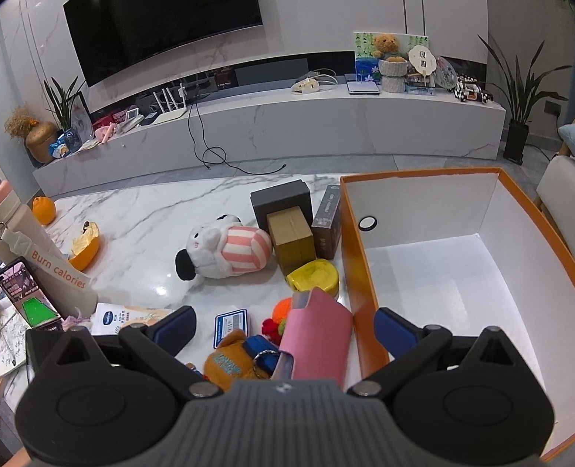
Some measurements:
Operator: Out of pixel (398, 256) and pixel (174, 158), which one is the farther away?
Robot: pixel (174, 158)
Operator: Looking at this photo, what's the depth of pixel (84, 120)? Roughly is fine.
Robot: 147 centimetres
Operator: checking depth order, pixel (407, 399) or pixel (116, 233) nearer the camera?
Robot: pixel (407, 399)
Operator: How far does pixel (245, 222) lie from the point of view of this shot? Roughly is fine.
Robot: 42 centimetres
